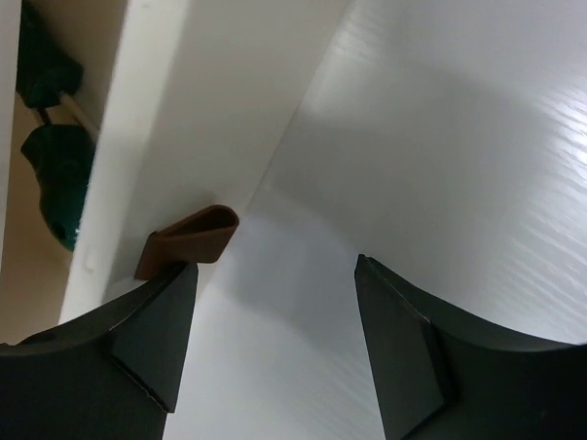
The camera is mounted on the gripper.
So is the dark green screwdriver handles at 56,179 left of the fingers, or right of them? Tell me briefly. My answer: left.
